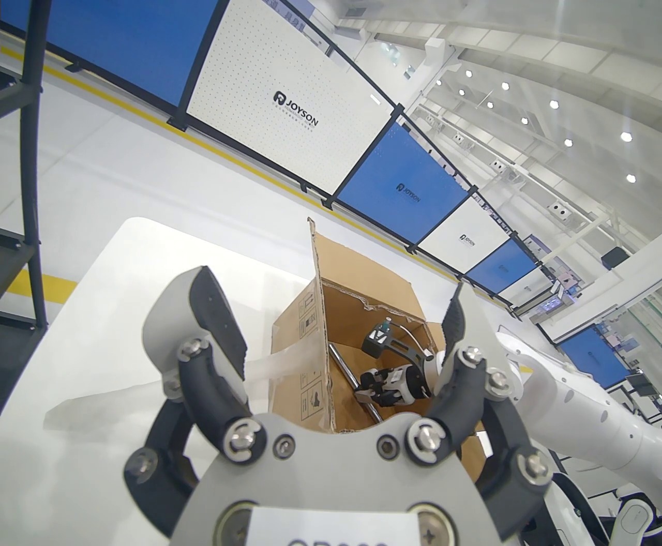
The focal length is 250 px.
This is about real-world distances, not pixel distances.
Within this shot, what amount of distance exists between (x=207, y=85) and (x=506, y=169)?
6204 millimetres

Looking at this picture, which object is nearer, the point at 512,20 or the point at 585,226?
the point at 512,20

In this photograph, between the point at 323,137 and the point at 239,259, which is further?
the point at 323,137

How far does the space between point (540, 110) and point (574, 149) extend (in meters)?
1.10

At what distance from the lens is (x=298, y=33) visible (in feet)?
5.23

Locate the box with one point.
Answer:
(310, 361)

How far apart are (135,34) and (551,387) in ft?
8.72

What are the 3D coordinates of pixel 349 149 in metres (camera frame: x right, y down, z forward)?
(0.120, -1.138, 2.247)

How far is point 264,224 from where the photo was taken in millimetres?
1772

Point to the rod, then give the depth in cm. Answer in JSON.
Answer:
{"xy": [354, 380], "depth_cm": 51.4}

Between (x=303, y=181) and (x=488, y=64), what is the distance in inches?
226.99

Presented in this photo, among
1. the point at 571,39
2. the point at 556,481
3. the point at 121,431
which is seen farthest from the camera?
the point at 571,39

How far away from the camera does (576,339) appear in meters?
4.49

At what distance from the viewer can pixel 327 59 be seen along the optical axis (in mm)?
1722

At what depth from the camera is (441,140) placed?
239.19 inches

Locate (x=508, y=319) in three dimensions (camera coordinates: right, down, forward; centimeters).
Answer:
(290.6, 78.7, 409.5)

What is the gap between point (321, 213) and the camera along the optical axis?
7.978 ft

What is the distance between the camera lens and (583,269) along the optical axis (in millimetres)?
4732

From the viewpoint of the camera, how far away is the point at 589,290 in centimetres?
449.8
